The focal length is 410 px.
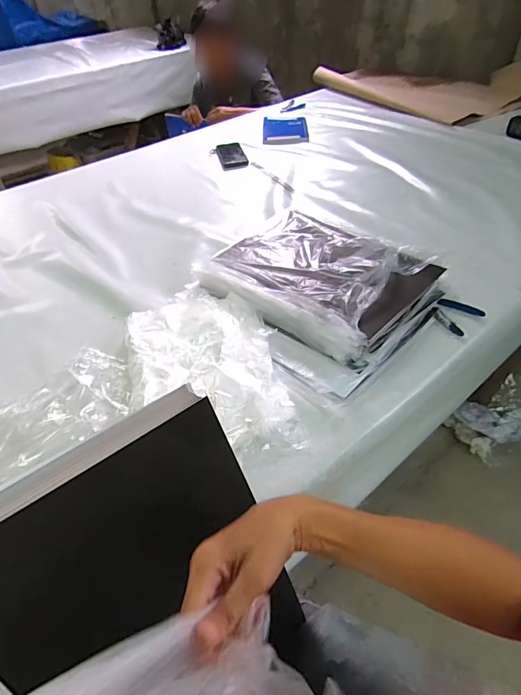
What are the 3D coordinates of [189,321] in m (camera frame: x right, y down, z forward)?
(-0.125, -0.046, 0.715)

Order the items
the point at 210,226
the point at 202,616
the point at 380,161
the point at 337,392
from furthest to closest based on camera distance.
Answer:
the point at 380,161 > the point at 210,226 > the point at 337,392 > the point at 202,616

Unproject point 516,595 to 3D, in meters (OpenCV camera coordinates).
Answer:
(0.203, 0.196, 0.321)

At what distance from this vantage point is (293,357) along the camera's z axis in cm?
66.4

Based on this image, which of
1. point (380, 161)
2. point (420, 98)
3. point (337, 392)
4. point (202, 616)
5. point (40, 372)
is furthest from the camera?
point (420, 98)

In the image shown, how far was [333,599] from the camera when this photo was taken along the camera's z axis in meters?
1.208

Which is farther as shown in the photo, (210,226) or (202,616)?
(210,226)

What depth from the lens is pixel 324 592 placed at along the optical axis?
1.224 metres

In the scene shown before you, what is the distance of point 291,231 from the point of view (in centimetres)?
87.3

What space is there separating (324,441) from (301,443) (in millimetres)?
31

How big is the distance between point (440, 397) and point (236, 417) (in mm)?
346

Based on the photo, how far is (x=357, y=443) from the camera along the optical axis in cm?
56.3

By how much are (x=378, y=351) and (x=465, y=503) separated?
1.084 m

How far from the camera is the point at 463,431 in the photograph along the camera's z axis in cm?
149.1

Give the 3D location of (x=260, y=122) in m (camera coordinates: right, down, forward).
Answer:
(0.002, -0.851, 1.533)

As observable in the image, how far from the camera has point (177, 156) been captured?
4.458ft

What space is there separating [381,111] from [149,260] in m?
1.186

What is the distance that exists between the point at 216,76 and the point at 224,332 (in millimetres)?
1760

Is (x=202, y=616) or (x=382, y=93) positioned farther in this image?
(x=382, y=93)

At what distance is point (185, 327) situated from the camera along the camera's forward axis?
2.325 feet

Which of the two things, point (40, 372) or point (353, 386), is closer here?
point (353, 386)

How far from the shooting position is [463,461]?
4.736 ft

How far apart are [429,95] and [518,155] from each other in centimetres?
69.8
